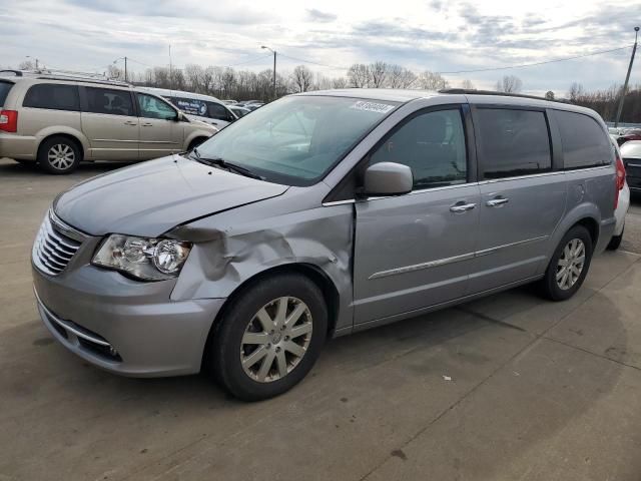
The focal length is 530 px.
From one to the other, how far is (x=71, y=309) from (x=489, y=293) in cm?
295

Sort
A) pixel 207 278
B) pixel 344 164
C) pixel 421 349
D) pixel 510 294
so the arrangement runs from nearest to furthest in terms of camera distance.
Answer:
pixel 207 278 → pixel 344 164 → pixel 421 349 → pixel 510 294

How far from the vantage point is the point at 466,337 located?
13.0 ft

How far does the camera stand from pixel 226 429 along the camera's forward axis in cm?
270

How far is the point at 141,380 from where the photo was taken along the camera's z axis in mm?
3092

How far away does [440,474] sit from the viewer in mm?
2496

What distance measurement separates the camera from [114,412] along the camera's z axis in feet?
9.15

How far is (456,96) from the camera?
3.71 meters

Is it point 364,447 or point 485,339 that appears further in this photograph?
point 485,339

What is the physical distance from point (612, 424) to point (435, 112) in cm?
215

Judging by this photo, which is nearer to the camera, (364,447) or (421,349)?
(364,447)

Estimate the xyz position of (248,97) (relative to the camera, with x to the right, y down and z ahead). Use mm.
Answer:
(-10261, -20450, 76250)

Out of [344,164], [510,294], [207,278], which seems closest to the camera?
[207,278]

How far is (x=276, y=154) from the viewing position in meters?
3.45

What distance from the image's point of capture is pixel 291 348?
2969mm

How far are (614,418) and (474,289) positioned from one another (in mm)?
1237

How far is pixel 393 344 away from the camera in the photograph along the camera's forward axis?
3770 millimetres

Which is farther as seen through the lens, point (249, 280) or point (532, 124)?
point (532, 124)

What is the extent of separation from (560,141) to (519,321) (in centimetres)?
152

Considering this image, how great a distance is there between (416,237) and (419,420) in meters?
1.09

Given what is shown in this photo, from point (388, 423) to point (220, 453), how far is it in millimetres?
893

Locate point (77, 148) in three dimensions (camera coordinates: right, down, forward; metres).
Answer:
(-4.58, -1.73, 10.04)

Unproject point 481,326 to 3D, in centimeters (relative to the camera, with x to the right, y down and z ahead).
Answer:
(127, 67, 419)
